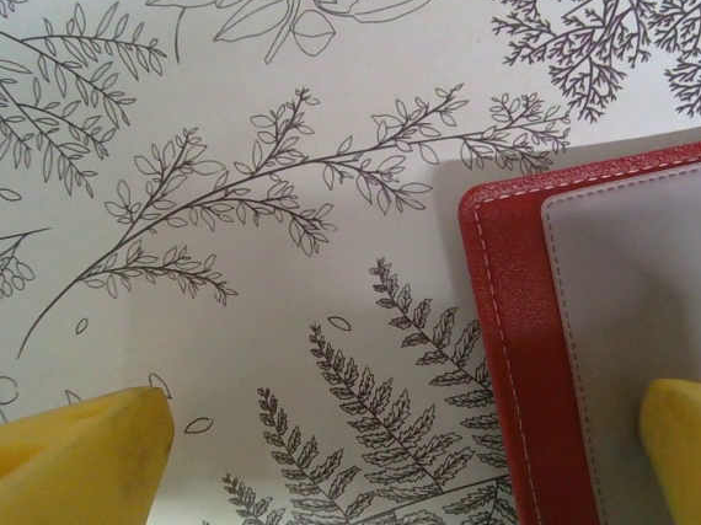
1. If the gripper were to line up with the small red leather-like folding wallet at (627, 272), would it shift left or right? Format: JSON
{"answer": "right"}
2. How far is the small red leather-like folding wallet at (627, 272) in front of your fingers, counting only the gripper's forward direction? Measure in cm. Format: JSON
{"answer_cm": 1.1}
